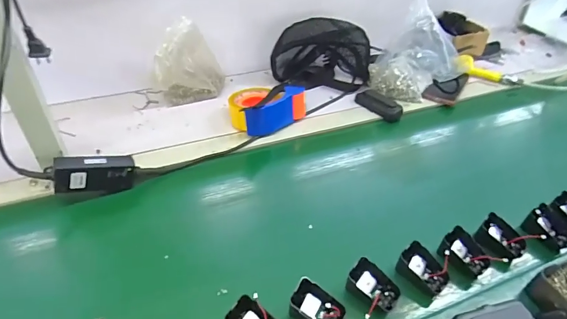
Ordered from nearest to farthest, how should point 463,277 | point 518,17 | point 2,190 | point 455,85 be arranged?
point 463,277
point 2,190
point 455,85
point 518,17

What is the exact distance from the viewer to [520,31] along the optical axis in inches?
49.87

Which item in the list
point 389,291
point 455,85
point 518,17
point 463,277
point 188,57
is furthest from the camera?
point 518,17

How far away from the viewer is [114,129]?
76.9 centimetres

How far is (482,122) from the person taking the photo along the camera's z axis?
0.837 meters

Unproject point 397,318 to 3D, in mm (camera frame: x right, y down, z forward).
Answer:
(153, 213, 509)

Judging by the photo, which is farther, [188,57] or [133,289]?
[188,57]

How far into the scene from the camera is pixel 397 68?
865 mm

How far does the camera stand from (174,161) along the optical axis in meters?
0.697

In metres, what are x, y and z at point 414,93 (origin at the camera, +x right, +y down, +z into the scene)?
(0.305, -0.154, 0.882)

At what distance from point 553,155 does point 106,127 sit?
3.130ft

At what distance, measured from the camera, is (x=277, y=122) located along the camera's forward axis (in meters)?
0.766

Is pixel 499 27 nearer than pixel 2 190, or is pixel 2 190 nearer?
pixel 2 190

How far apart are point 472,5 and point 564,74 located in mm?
432

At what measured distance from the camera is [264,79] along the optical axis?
3.113 ft

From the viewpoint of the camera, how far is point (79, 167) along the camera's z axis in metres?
0.568

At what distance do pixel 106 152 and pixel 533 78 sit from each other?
3.489ft

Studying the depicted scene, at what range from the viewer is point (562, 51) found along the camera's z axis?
1.132 metres

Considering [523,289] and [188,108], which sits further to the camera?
[188,108]

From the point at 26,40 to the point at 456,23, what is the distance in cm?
104.8

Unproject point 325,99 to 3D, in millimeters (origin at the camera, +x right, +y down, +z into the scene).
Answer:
(98, -141, 889)

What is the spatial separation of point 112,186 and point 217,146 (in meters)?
0.207

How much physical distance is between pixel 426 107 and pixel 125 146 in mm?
665
